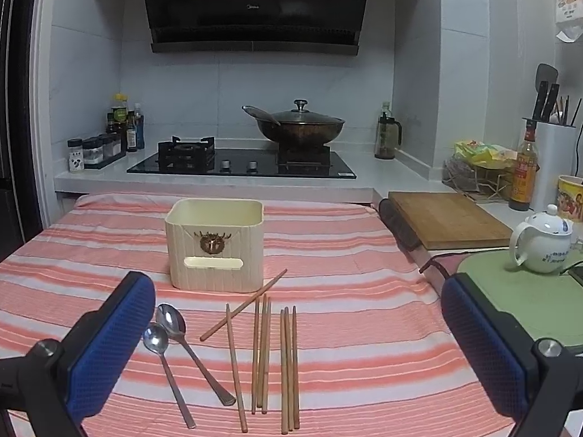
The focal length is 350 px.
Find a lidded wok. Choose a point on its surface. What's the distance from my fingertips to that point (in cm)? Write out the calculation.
Where the fingertips would meet: pixel (299, 266), depth ≈ 12.9 cm
Lidded wok: pixel (300, 126), depth ≈ 112.3 cm
Ahead = object depth - fingertip depth = 112.3 - 12.9 = 99.4 cm
Right of the fingertips ≈ 1.1 cm
Down from the fingertips ≈ -18.0 cm
Straight-line distance = √(ahead² + right² + down²) = √(99.4² + 1.1² + (-18.0)²) = 101.0 cm
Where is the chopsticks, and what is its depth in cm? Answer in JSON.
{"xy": [263, 351], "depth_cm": 41.2}
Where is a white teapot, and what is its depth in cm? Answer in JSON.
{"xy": [543, 241], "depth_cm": 43.8}
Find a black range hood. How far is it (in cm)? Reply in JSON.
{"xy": [253, 9], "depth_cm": 124.4}
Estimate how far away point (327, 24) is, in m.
1.289
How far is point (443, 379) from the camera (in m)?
0.350
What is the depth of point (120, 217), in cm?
81.4
